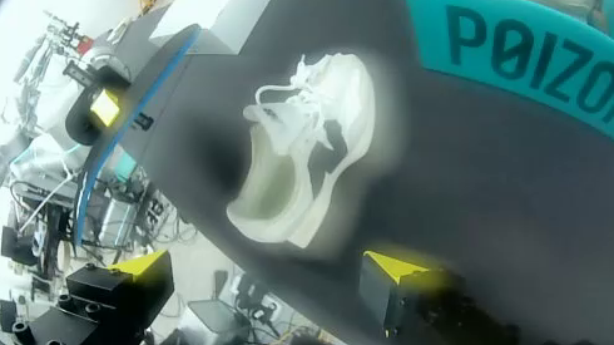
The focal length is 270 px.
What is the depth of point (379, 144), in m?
0.337
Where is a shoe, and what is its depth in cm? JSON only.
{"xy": [310, 137], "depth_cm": 29.2}
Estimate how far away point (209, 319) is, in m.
0.969
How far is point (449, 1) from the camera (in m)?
0.190
